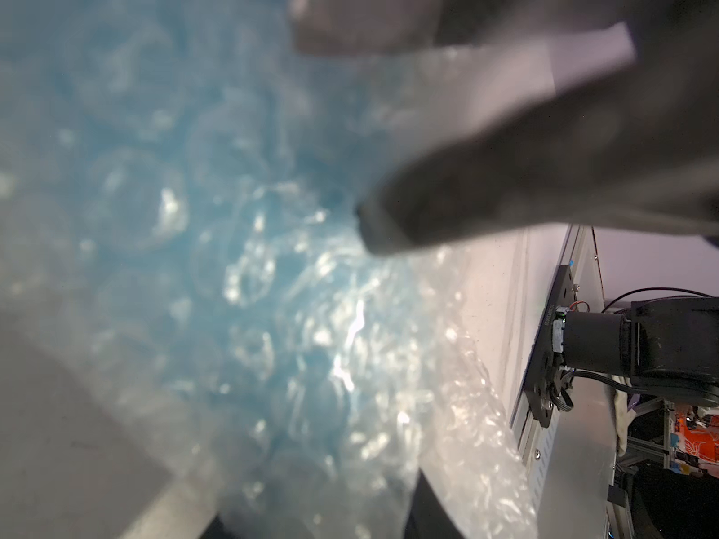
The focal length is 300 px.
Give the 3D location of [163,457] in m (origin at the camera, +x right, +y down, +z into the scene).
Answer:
(-0.060, 0.054, 0.088)

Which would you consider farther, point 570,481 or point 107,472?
point 570,481

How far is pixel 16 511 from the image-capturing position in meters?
0.066

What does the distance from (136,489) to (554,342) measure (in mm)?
404

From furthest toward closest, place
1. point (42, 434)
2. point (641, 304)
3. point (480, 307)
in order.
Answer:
point (641, 304) → point (480, 307) → point (42, 434)

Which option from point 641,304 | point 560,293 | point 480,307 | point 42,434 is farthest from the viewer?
point 560,293

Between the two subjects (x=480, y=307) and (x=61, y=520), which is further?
(x=480, y=307)

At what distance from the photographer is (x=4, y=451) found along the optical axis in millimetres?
64

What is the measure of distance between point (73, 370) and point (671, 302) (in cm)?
44.6

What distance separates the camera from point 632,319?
1.097ft

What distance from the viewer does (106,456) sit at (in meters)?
0.078

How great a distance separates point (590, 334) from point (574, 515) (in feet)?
0.912

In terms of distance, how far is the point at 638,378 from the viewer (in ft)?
1.056

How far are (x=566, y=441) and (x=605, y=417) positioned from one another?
293 millimetres

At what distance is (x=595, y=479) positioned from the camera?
0.552 meters

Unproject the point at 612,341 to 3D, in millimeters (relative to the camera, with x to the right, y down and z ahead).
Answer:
(265, 71, 340)

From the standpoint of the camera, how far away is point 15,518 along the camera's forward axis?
0.066 m

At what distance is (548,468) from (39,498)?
0.452 m

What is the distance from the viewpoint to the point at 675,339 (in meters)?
0.303

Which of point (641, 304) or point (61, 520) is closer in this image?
point (61, 520)

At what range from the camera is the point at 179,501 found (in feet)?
0.299

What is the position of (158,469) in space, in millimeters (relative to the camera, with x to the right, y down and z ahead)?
(-61, 56, 87)

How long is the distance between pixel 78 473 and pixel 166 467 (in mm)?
21
